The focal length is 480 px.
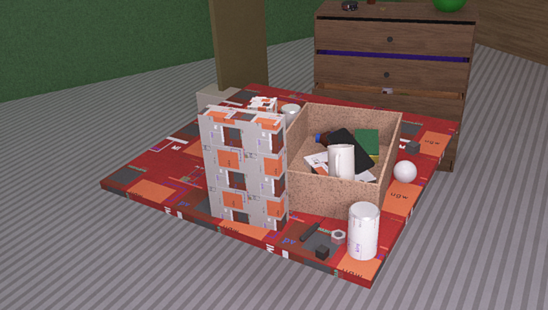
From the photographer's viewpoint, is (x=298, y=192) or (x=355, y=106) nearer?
(x=298, y=192)

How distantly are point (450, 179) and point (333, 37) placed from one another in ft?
3.264

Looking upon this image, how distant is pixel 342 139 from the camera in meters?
1.365

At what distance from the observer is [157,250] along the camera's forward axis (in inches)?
87.07

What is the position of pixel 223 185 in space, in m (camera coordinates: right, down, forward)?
(-0.124, 0.073, 1.170)

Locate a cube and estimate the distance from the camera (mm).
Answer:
[412, 147], 1440 mm

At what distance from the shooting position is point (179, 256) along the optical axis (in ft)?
7.123

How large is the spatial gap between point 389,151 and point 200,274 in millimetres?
1153

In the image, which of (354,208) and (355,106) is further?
(355,106)

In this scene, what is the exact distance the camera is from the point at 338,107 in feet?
4.902

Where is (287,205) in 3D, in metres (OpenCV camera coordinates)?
(0.033, 0.125, 1.186)

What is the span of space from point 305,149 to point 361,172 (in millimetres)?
250

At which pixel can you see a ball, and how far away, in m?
[404,172], 1.292 m

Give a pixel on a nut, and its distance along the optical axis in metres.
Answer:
(338, 237), 1.124 metres

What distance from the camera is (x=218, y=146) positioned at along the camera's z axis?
1115 millimetres

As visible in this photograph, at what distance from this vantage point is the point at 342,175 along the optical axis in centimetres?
123.9

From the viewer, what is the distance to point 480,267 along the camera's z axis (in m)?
2.031

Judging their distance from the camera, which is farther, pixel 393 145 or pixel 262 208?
pixel 393 145

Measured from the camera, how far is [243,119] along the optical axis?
1.056 metres

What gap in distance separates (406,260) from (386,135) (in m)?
0.825

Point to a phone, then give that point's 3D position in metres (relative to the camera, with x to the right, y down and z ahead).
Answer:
(360, 152), at (0.242, -0.006, 1.345)
